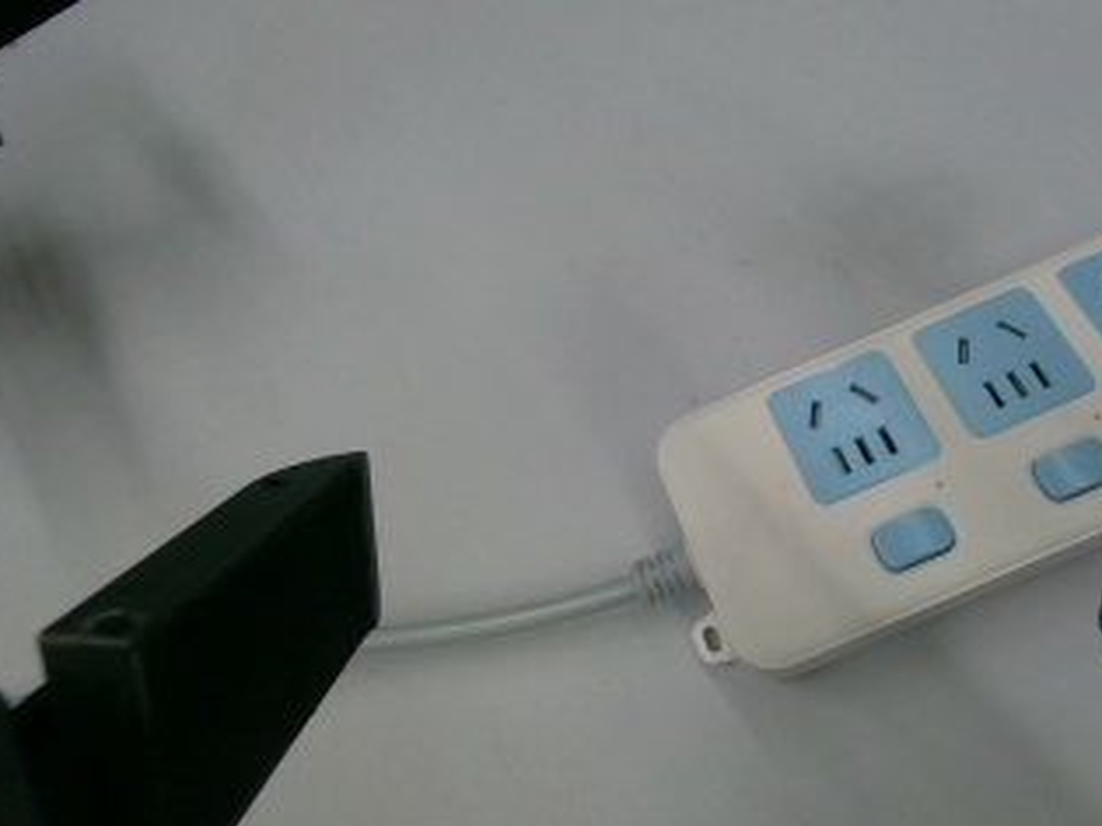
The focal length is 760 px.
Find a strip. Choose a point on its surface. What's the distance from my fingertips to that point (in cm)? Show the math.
Where the fingertips would meet: pixel (720, 464), depth ≈ 11.2 cm
Strip: pixel (1023, 428), depth ≈ 18.6 cm
Forward = object depth - fingertip depth = 18.6 - 11.2 = 7.4 cm
Right of the fingertips ≈ 8.0 cm
Down from the fingertips ≈ -0.4 cm
Distance = √(forward² + right² + down²) = √(7.4² + 8.0² + (-0.4)²) = 10.9 cm
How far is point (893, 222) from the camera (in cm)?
25.1
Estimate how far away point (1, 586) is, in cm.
26.4
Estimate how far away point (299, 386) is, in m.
0.27
